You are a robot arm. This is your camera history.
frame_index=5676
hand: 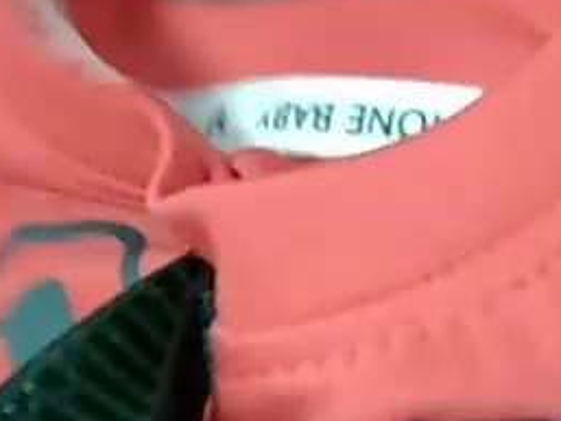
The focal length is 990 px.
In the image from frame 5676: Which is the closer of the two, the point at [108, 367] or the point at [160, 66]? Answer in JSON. {"estimate": "point at [108, 367]"}
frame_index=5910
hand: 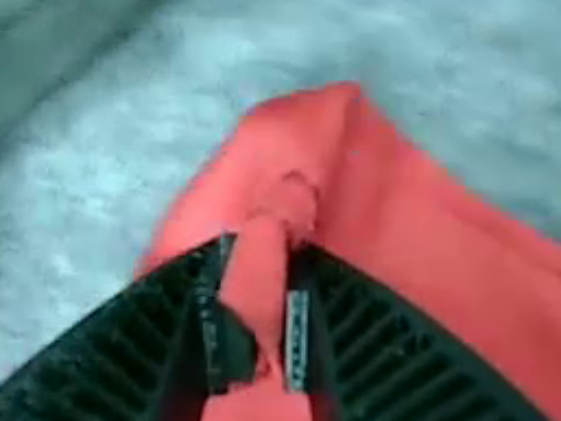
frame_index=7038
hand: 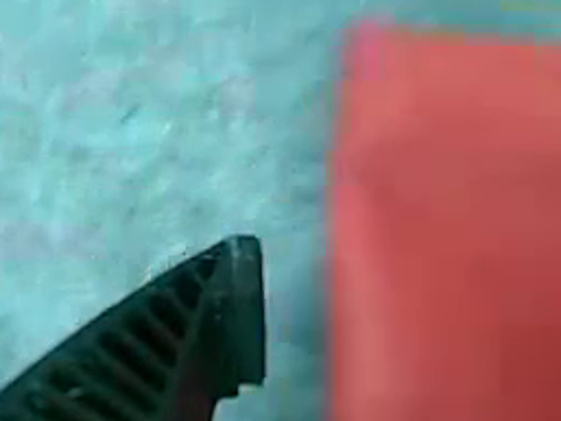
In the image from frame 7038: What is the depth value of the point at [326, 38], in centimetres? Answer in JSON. {"estimate_cm": 15.2}
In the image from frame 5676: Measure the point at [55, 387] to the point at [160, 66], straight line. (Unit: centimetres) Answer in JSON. {"estimate_cm": 9.8}
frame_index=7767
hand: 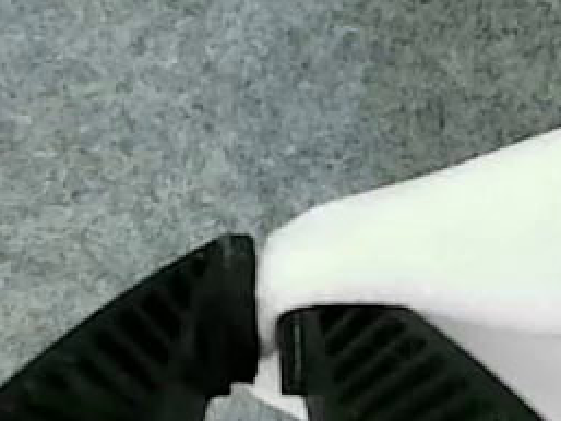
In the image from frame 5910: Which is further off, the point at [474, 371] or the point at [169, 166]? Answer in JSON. {"estimate": "point at [169, 166]"}
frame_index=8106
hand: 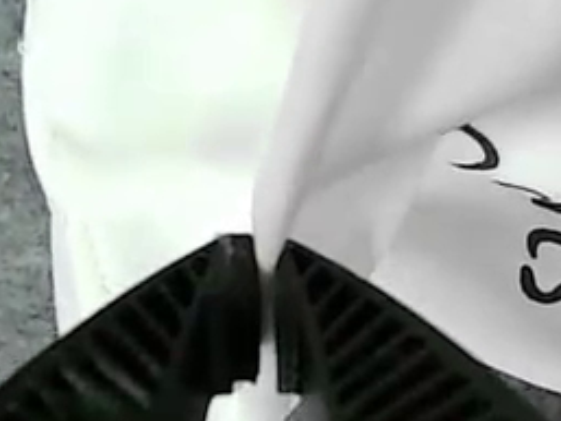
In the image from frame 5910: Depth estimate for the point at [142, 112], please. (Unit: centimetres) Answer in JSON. {"estimate_cm": 13.7}
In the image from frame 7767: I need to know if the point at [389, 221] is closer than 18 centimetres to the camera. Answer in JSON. {"estimate": true}
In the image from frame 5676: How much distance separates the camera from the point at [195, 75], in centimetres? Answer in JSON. {"estimate_cm": 18.8}
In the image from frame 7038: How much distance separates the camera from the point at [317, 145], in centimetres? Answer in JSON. {"estimate_cm": 15.6}
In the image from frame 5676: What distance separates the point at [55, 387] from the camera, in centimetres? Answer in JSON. {"estimate_cm": 10.1}
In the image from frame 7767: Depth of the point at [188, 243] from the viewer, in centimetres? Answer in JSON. {"estimate_cm": 16.1}
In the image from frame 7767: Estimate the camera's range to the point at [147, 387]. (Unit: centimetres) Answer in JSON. {"estimate_cm": 10.5}
